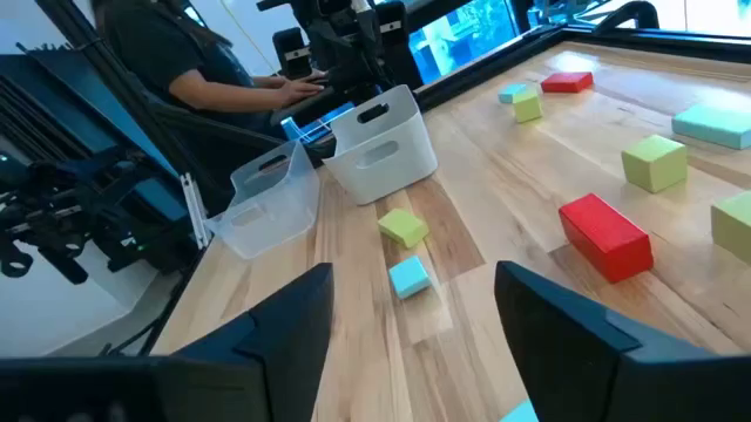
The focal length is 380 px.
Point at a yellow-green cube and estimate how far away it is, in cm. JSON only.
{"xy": [655, 160], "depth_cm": 28.8}
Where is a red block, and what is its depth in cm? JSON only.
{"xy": [603, 235], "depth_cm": 25.4}
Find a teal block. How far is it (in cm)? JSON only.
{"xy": [716, 124], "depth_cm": 31.0}
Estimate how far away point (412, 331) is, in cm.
30.9
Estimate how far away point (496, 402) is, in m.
0.23
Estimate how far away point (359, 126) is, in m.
0.65
